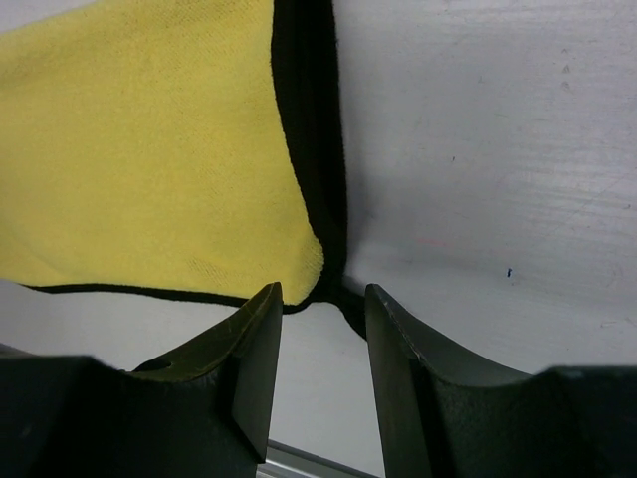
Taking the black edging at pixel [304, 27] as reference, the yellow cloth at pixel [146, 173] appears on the left side in the photo.
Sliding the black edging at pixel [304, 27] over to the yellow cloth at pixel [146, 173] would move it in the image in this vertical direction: down.
